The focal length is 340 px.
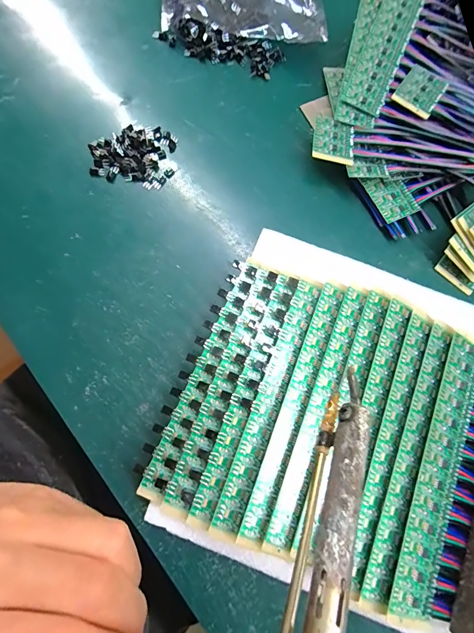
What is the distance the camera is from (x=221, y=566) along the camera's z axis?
0.688ft

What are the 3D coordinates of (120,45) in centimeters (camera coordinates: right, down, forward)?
(-10.5, -24.4, 31.1)

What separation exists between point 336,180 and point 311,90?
9.3cm

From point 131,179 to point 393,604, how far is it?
0.323 metres

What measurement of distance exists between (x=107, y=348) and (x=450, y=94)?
13.02 inches

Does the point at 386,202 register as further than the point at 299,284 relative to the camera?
Yes

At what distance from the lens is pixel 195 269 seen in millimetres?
261

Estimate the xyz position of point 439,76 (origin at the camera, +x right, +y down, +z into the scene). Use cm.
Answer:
(16.4, -19.5, 28.0)

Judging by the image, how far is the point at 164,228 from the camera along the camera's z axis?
26.8 centimetres

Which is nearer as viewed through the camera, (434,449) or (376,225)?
(434,449)

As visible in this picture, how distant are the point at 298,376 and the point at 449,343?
0.098 m

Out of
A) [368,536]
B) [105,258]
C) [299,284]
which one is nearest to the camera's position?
[368,536]

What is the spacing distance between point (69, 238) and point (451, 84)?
1.073 ft

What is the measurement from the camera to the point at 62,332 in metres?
0.241

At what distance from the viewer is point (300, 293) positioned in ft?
0.758

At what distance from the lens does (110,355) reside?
0.240 m

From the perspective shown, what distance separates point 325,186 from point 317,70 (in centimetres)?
11.4

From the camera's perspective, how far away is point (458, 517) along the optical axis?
0.657ft

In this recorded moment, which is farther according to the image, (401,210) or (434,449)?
(401,210)

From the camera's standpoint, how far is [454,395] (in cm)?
21.0

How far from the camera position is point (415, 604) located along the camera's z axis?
18.0 cm

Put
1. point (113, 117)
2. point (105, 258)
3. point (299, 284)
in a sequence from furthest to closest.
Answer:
point (113, 117)
point (105, 258)
point (299, 284)

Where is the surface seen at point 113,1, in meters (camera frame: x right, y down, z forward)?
(-0.116, -0.294, 0.321)
